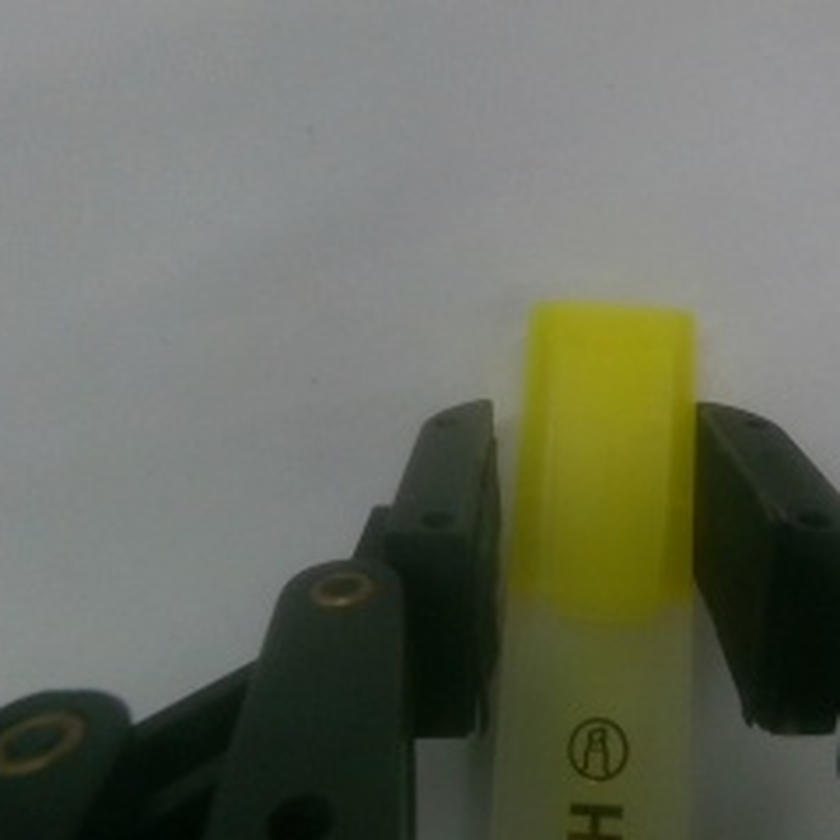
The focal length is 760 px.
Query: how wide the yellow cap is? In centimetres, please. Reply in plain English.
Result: The yellow cap measures 2.1 centimeters across.
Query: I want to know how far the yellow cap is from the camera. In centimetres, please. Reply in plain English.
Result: From the lens, the yellow cap is about 9.0 centimeters away.
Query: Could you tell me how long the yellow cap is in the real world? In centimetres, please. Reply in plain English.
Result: A ruler laid along the yellow cap would read about 3.8 centimeters.
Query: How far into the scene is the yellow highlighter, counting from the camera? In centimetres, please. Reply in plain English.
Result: Measured from the camera, the yellow highlighter is 8.8 centimeters away.
